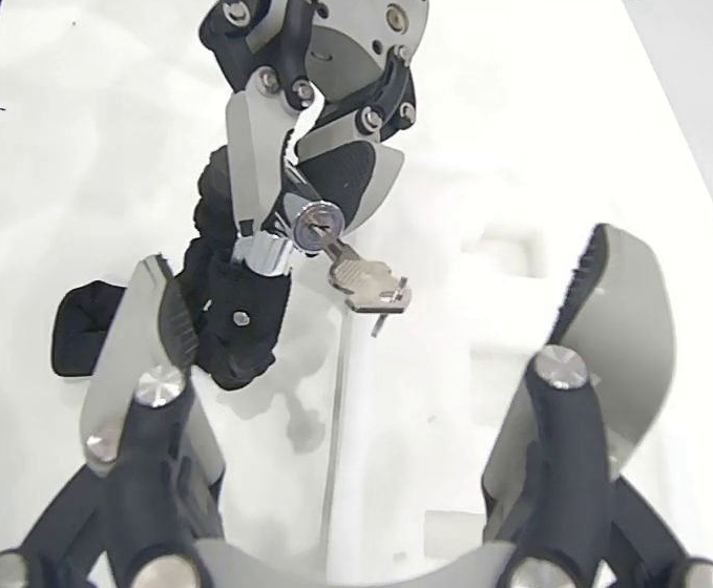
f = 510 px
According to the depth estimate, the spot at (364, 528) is 11 inches from the camera.
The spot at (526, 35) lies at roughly 18 inches from the camera.
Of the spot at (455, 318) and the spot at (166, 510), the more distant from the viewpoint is the spot at (455, 318).
